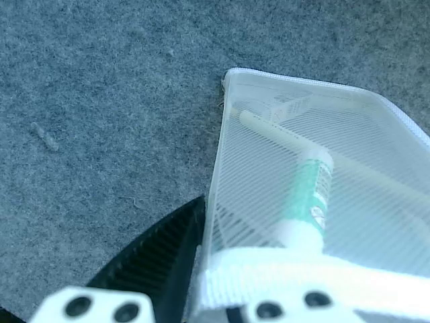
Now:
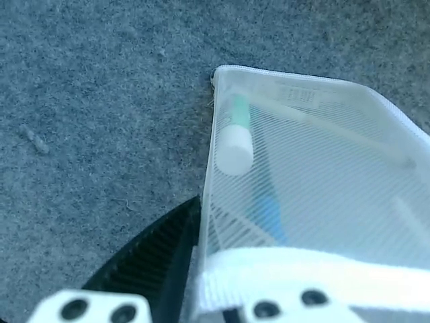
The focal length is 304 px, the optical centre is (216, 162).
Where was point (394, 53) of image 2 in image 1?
[404, 54]
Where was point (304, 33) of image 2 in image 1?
[312, 34]
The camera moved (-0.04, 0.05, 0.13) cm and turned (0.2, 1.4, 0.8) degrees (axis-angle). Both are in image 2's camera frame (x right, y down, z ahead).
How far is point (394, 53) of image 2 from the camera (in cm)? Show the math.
Same point in image 1: (404, 54)
Lens distortion: small
With the camera's turn undone = (404, 54) rotated by (-0.2, -1.4, -0.8) degrees = (392, 54)
Disparity in x = 392 − 394 = -2 px, too small to triangulate
Depth by eye ≈ 24.4 cm
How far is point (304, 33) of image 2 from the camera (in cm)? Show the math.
Same point in image 1: (312, 34)
Lens distortion: small
With the camera's turn undone = (312, 34) rotated by (-0.2, -1.4, -0.8) degrees = (302, 35)
Disparity in x = 302 − 304 = -2 px, too small to triangulate
Depth by eye ≈ 23.8 cm
